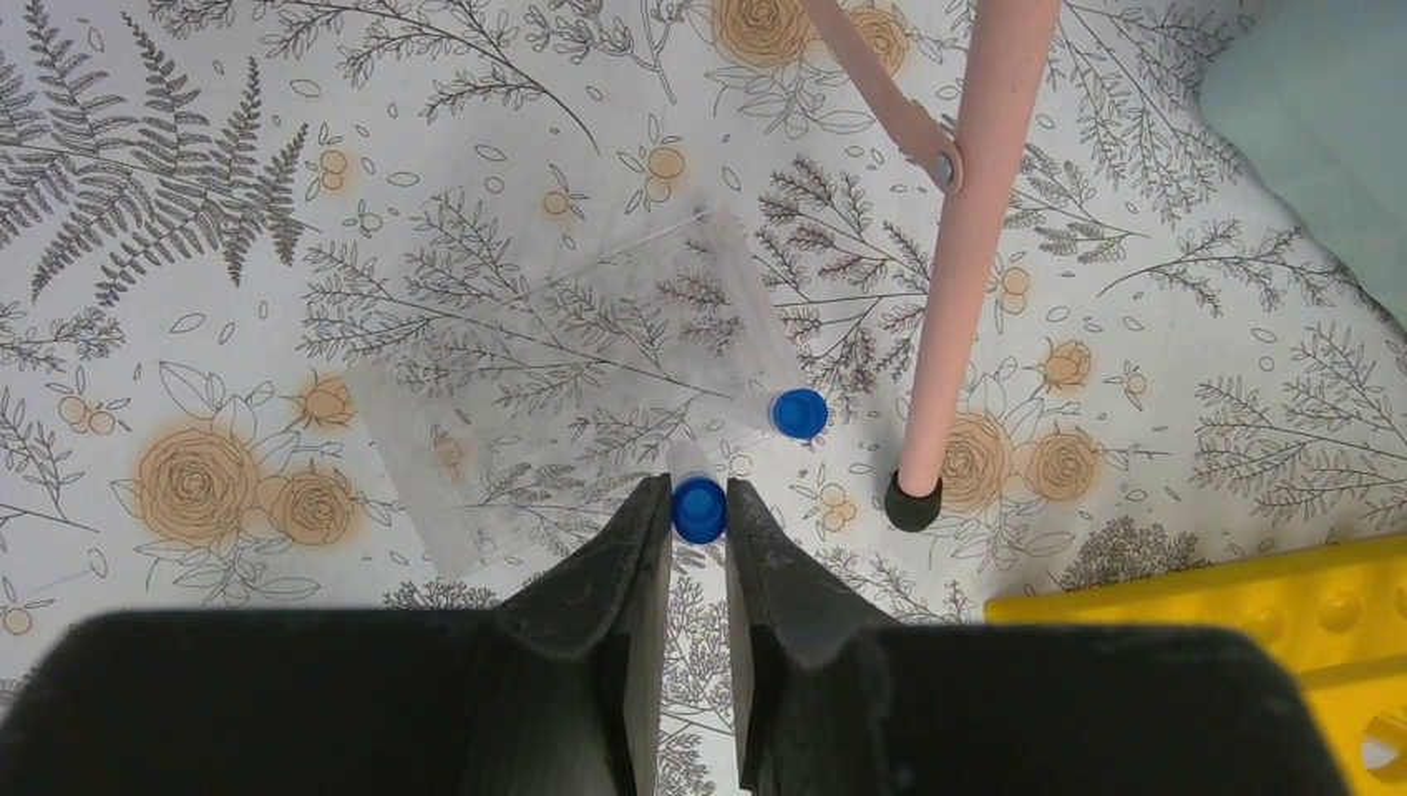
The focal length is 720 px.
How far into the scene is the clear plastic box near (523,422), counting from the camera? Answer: Approximately 0.257 meters
